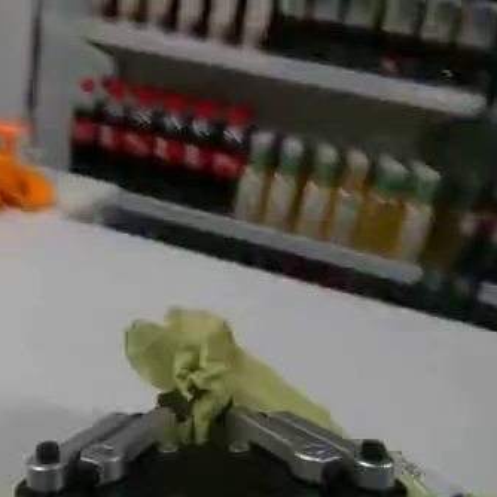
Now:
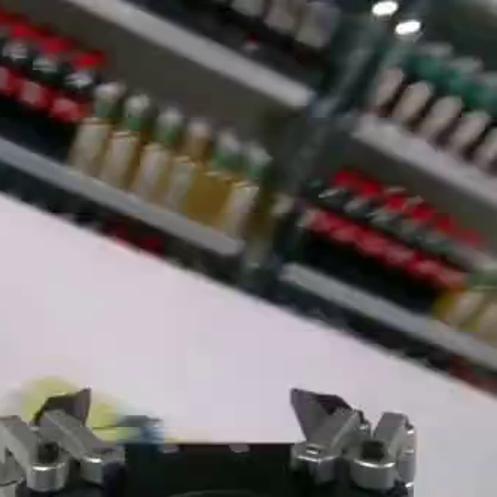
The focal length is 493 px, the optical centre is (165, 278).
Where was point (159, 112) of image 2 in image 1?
[314, 150]
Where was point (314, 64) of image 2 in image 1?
[479, 67]
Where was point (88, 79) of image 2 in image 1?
[240, 133]
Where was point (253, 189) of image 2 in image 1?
[424, 210]
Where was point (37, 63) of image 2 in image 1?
[194, 128]
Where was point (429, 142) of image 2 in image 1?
out of view
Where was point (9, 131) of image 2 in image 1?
[175, 194]
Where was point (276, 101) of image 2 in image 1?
[437, 115]
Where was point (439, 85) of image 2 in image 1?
out of view
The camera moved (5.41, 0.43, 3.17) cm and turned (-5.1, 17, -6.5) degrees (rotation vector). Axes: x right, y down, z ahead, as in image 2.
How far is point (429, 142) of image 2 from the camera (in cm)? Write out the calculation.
In image 1: out of view, so can't triangulate
Estimated depth: about 109.3 cm
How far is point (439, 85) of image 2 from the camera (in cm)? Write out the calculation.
In image 1: out of view, so can't triangulate
Estimated depth: about 106.4 cm
